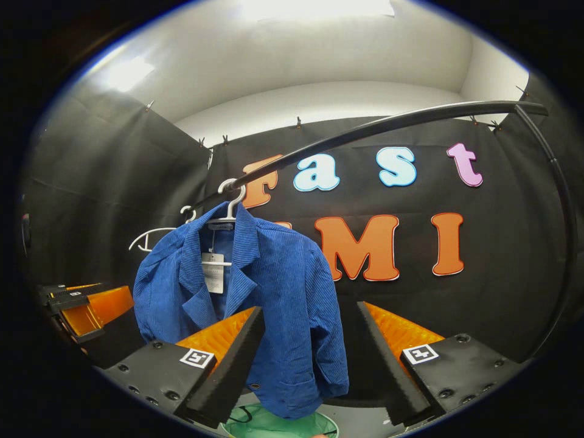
> Pixel <189, 271> and pixel <149, 240>: which one is nearer to the camera?
Pixel <189, 271>
> When you look at this picture and think about how far things are from the camera, which would you say is nearer, pixel <389, 96> or pixel <255, 300>?
Pixel <255, 300>
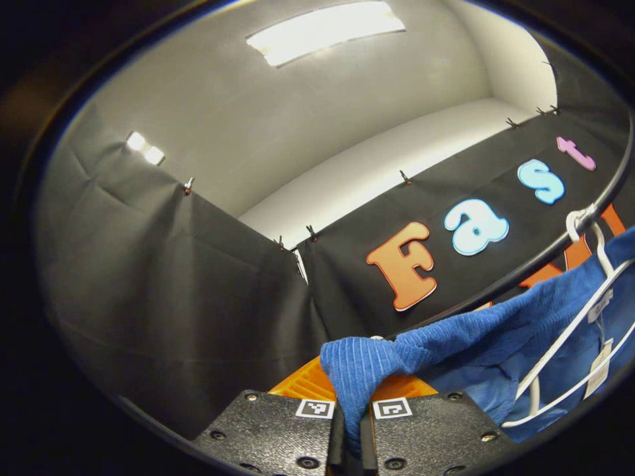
> Pixel <264, 192> and pixel <338, 86>: which one is nearer to the camera?
Pixel <338, 86>
> When you look at this picture and think about how far things are from the camera, which would you say is nearer, pixel <219, 127> or pixel <499, 139>?
Pixel <499, 139>
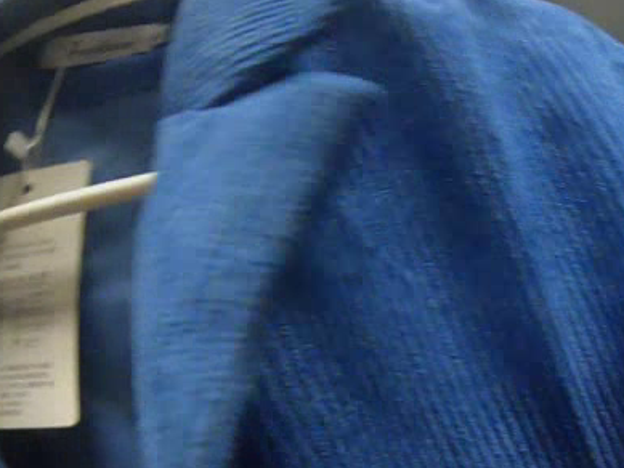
> Pixel <528, 111> and pixel <90, 157>: which one is nearer to the camera?
Pixel <528, 111>
> When you look at this picture and think about how far things are from the camera, which would you say is nearer, pixel <605, 338> or pixel <153, 95>?
Pixel <605, 338>
